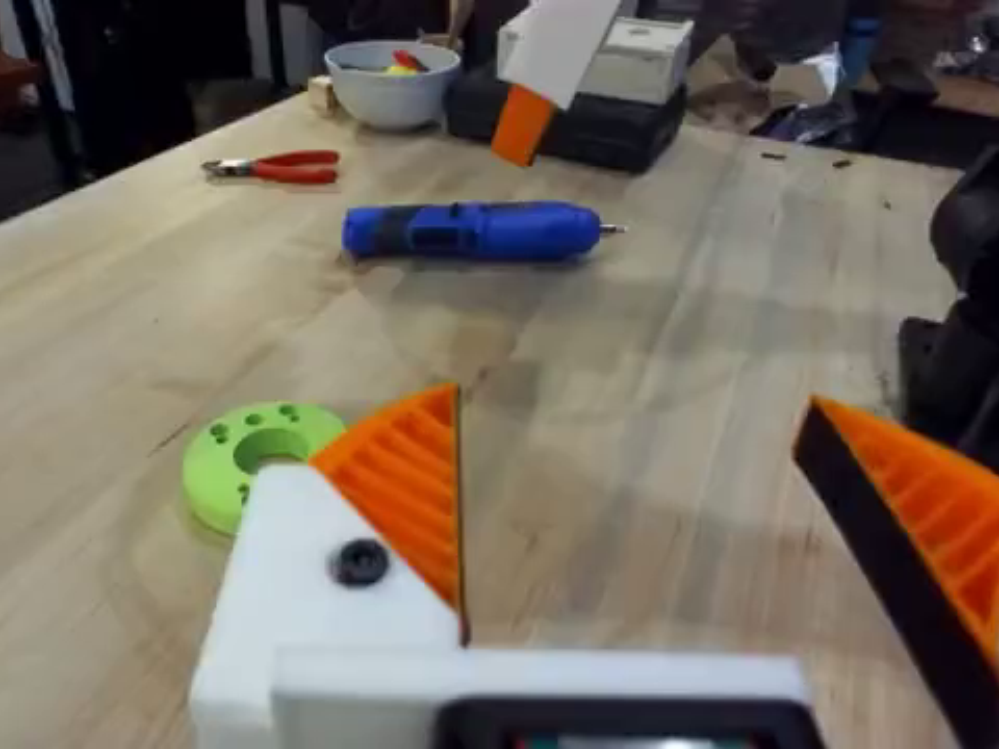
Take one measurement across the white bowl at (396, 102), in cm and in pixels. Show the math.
Real span ≈ 12.4 cm
Edge pixels: (334, 85), (448, 85)
Span in the image = 448 − 334 = 114 px
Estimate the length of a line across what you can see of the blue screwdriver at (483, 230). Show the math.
Real span ≈ 4.2 cm
Edge pixels: (483, 204), (483, 259)
Span in the image = 259 − 204 = 55 px
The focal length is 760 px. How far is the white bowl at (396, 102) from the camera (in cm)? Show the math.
Distance from the camera = focal length × real span / span in the image = 760 × 12.4 / 114 = 82.7 cm
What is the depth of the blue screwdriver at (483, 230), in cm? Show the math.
Distance from the camera = focal length × real span / span in the image = 760 × 4.2 / 55 = 58.0 cm
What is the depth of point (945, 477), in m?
0.17
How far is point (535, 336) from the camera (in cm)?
53.0
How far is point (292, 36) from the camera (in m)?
2.83
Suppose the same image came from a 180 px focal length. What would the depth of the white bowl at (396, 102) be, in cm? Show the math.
Distance from the camera = focal length × real span / span in the image = 180 × 12.4 / 114 = 19.6 cm
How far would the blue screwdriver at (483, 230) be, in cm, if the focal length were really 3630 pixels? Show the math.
Distance from the camera = focal length × real span / span in the image = 3630 × 4.2 / 55 = 277.2 cm
